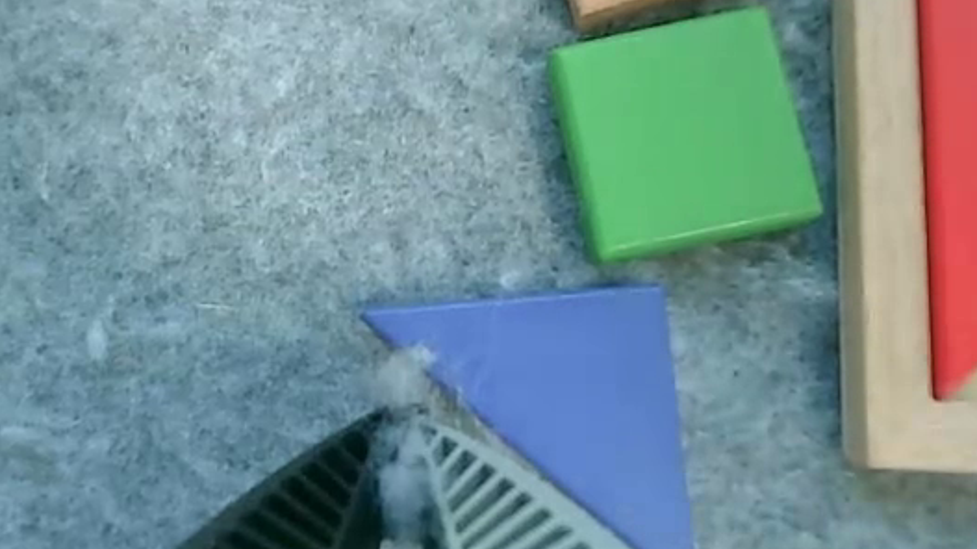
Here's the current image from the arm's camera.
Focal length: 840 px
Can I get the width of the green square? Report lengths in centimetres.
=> 3.5 centimeters
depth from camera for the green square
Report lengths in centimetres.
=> 12.9 centimeters
